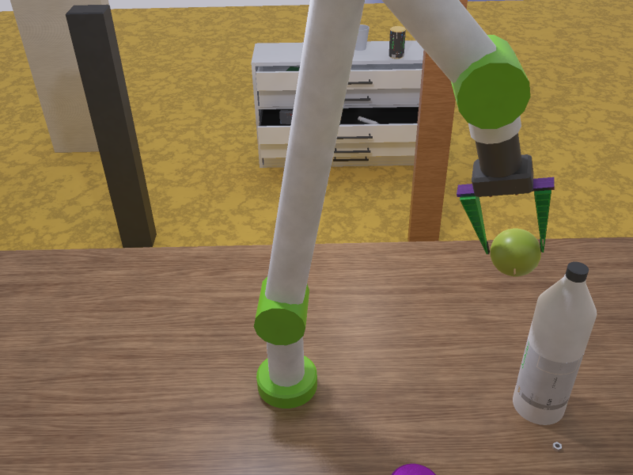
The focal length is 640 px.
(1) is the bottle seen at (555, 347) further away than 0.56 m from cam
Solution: yes
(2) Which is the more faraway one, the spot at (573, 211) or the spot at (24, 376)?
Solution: the spot at (573, 211)
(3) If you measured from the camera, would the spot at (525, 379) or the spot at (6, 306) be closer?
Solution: the spot at (525, 379)
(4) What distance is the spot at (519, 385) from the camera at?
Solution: 1.100 m
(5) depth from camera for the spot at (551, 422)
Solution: 1.099 m
